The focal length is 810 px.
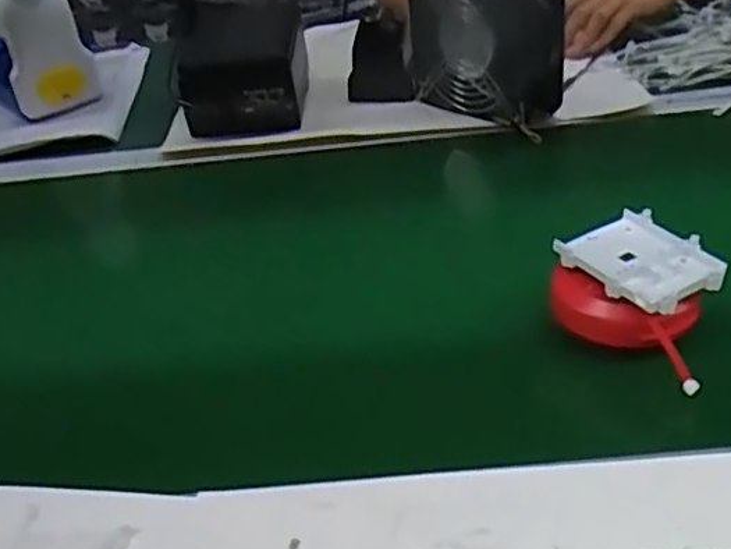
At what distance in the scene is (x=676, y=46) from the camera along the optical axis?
883 mm

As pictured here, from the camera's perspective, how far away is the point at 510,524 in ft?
1.30

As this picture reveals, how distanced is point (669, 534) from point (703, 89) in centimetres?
54.8

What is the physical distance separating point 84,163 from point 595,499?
0.60 m

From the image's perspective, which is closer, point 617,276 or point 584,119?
point 617,276

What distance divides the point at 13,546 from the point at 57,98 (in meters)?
0.65

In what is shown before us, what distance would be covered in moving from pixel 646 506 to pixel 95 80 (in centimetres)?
80.8

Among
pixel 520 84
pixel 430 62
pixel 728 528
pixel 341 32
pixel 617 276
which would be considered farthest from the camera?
pixel 341 32

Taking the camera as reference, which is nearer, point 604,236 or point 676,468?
point 676,468

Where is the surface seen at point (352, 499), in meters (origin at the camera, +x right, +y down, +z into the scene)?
(-0.006, 0.116, 0.415)

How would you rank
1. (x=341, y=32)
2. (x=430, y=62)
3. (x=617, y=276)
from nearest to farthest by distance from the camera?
1. (x=617, y=276)
2. (x=430, y=62)
3. (x=341, y=32)

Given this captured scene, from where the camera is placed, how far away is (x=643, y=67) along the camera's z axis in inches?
33.78

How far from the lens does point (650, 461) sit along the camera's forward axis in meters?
0.41

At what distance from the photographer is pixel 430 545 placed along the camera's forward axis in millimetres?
397

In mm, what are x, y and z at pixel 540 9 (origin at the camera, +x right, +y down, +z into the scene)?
(154, -233, 716)

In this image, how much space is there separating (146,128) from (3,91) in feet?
0.64

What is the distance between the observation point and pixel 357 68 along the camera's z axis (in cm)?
86.9

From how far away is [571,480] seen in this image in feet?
1.34

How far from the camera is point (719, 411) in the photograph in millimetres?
1039

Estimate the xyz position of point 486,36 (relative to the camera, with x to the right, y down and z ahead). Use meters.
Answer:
(0.112, -0.220, 0.753)

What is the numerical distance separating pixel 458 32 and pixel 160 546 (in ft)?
1.83

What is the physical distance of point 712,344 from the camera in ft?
3.29

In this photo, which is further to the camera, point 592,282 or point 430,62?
point 430,62
